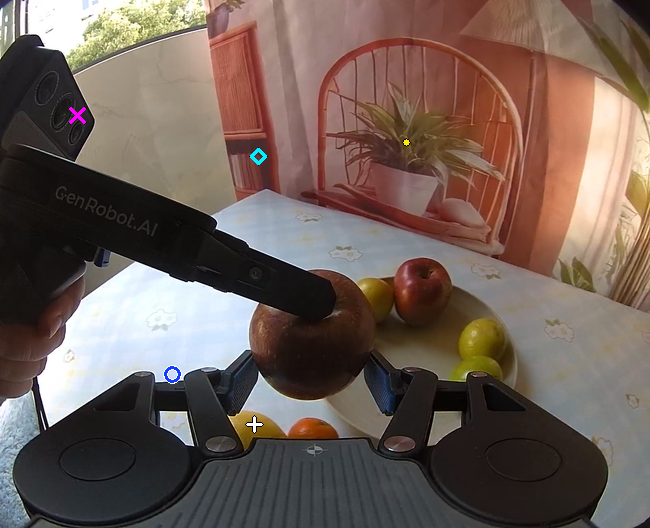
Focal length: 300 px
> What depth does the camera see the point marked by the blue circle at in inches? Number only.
11.0
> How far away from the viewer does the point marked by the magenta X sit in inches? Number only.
4.6
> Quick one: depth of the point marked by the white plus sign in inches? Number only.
7.2
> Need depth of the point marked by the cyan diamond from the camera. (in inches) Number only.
28.0
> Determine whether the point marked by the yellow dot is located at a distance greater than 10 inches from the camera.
yes
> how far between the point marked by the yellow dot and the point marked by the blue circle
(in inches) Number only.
19.9
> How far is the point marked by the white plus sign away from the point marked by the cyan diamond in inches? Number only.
26.7
